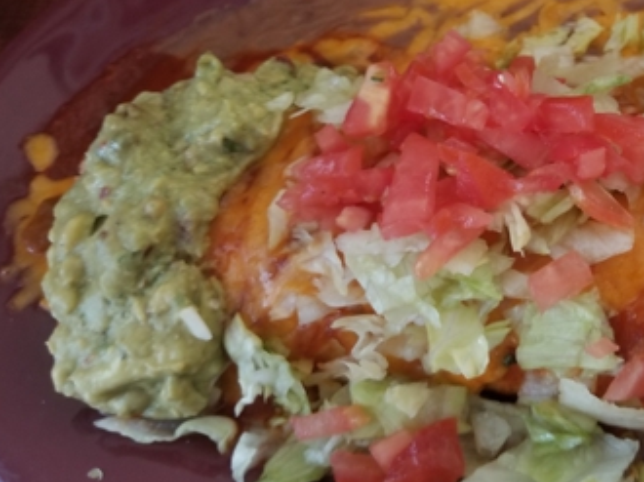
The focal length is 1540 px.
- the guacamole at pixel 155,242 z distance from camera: 14.7 in.
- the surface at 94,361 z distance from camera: 14.4 in.
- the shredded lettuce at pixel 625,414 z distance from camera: 14.4 in.
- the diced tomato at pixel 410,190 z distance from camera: 14.4 in.
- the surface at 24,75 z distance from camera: 16.5 in.
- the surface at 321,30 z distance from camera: 17.5 in.
